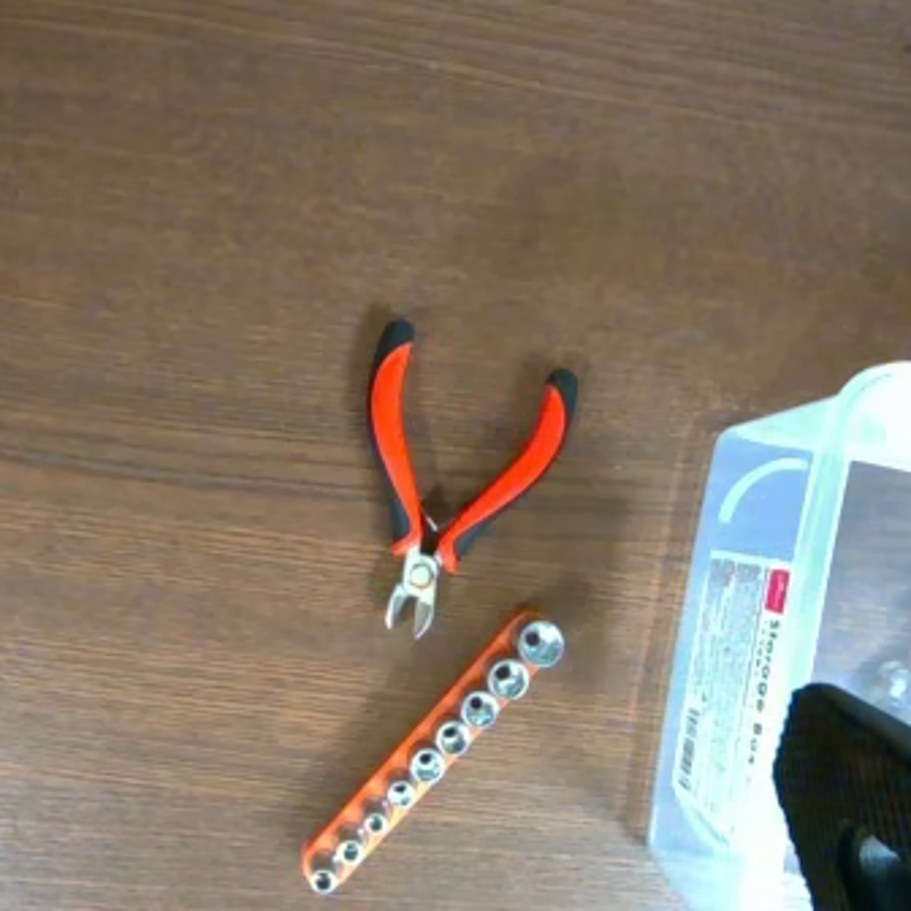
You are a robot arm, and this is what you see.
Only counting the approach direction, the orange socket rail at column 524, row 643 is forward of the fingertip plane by 6.8 inches.
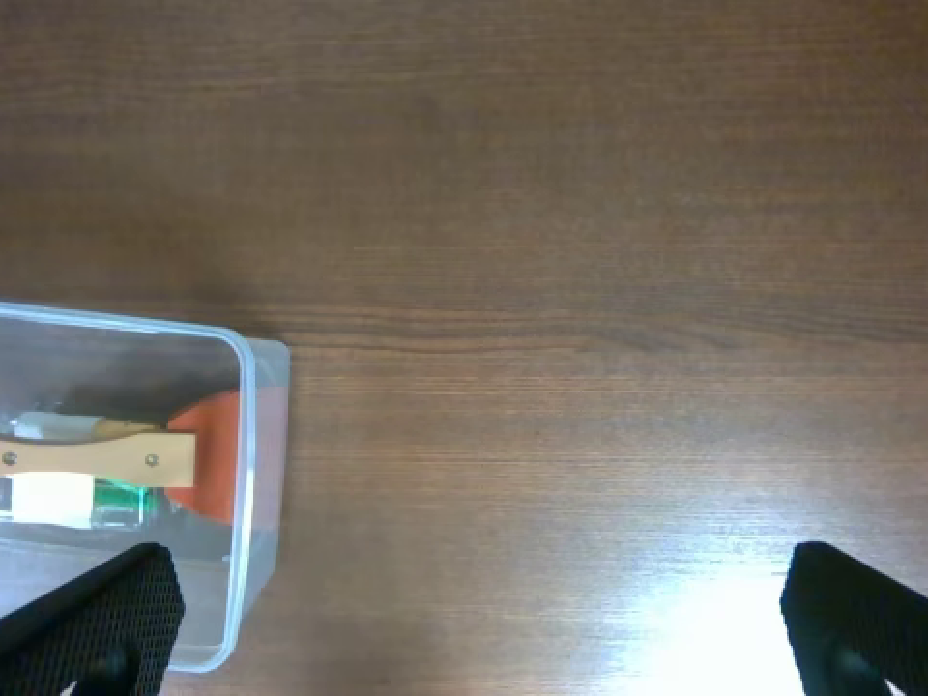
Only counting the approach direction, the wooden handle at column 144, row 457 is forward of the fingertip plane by 9.8 inches.
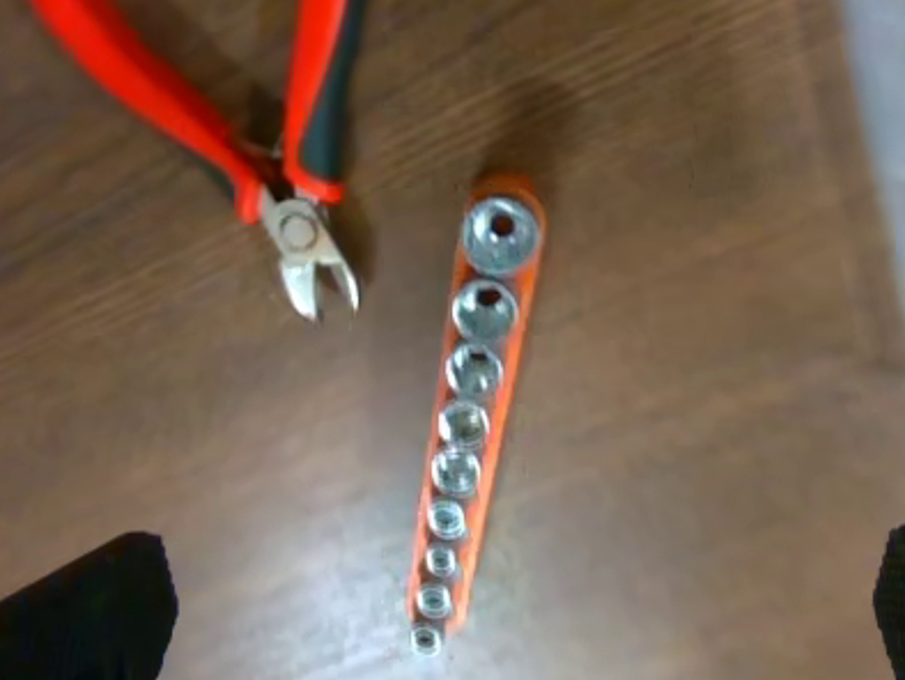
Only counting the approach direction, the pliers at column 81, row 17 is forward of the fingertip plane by 3.5 inches.
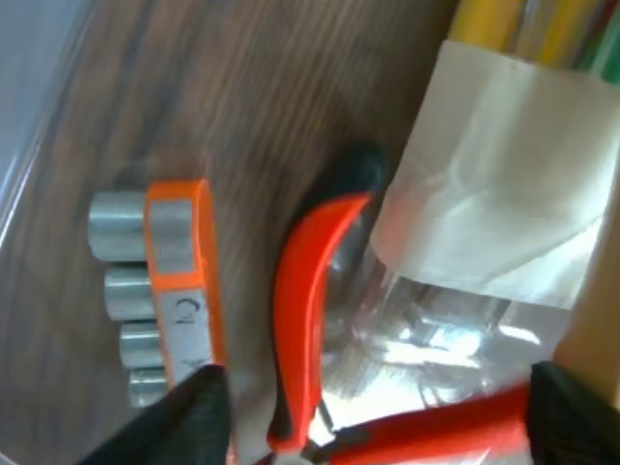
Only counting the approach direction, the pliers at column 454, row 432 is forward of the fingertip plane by 0.5 inches.
